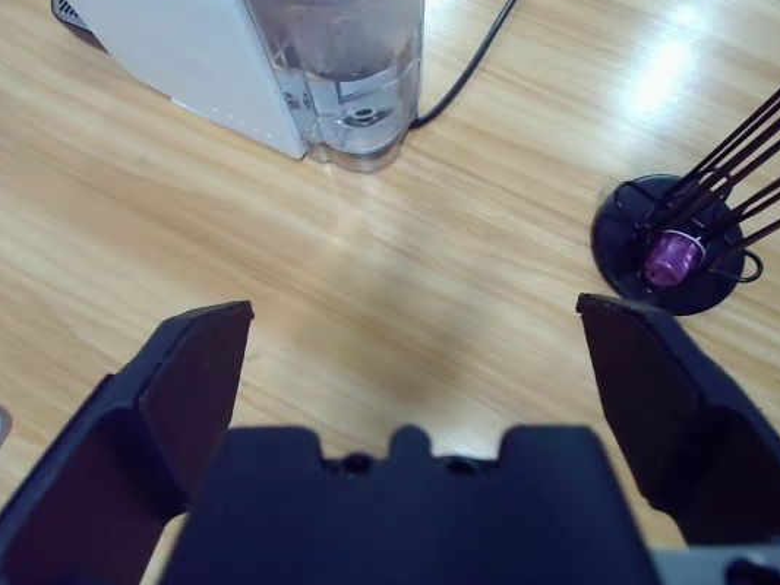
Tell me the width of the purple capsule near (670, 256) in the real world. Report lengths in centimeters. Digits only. 3.2
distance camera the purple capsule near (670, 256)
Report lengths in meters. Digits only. 0.285
